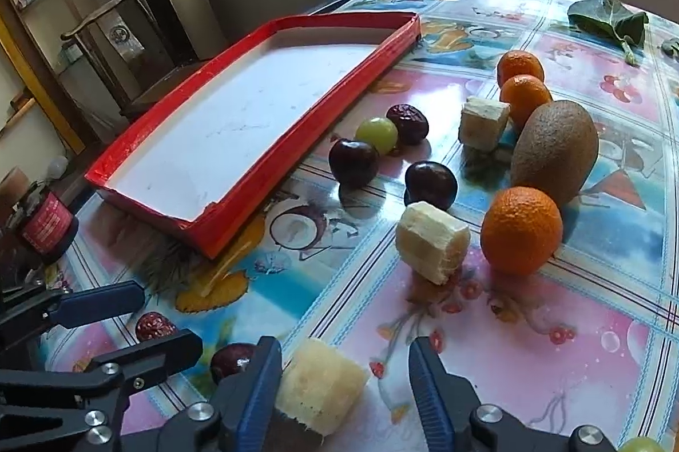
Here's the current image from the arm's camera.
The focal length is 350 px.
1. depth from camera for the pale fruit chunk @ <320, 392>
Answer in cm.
10.7 cm
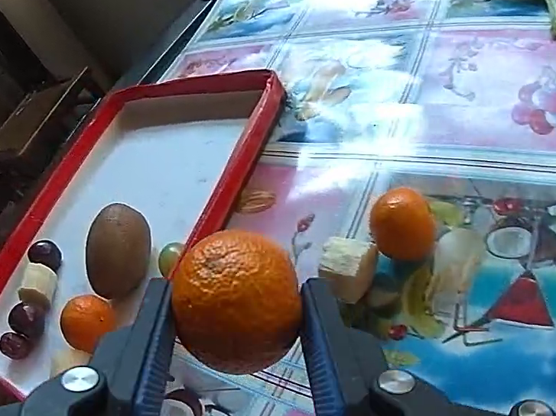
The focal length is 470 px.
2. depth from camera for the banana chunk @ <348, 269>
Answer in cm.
20.7 cm
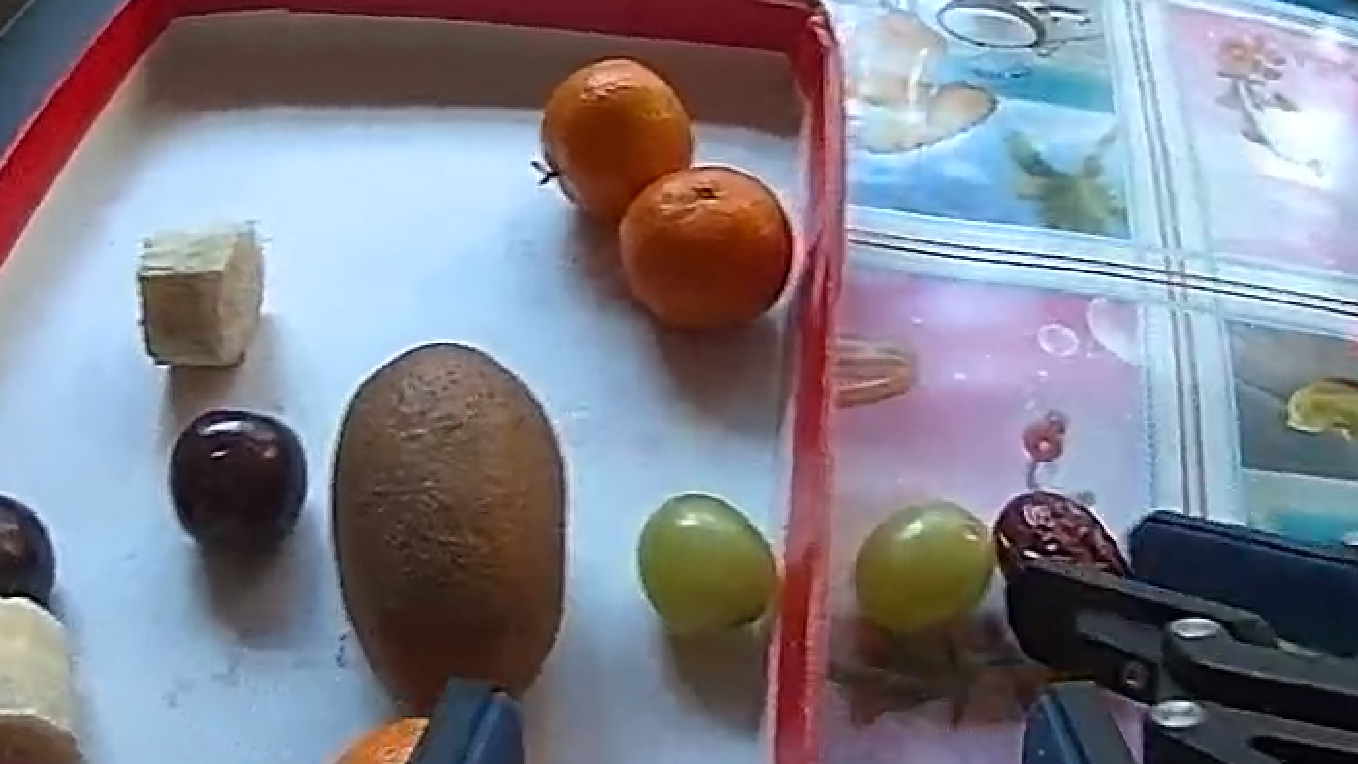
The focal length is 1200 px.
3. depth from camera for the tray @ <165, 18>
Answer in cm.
29.9 cm
